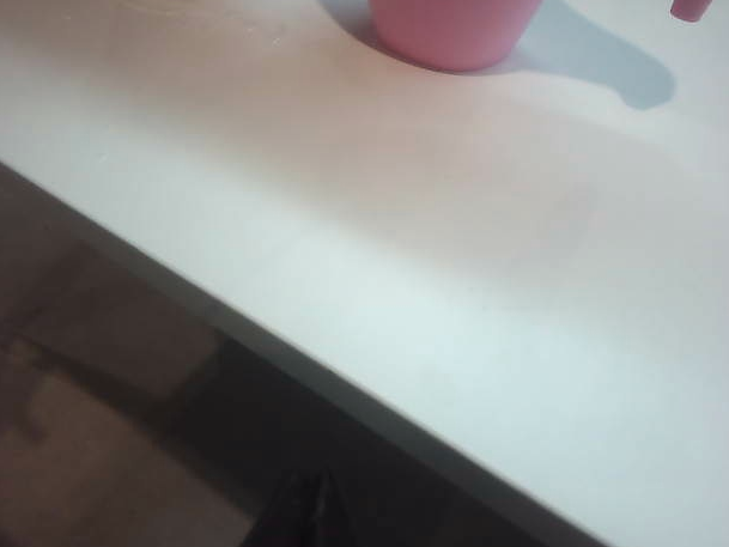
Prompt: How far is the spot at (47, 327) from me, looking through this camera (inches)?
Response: 40 in.

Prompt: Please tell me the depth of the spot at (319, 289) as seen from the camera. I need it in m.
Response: 0.20 m.

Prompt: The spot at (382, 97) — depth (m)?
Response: 0.28 m.

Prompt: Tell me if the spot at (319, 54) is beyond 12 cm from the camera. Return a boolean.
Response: True

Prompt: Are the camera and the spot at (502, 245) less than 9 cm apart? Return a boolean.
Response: False

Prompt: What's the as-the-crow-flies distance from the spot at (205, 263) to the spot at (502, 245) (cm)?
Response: 12 cm.

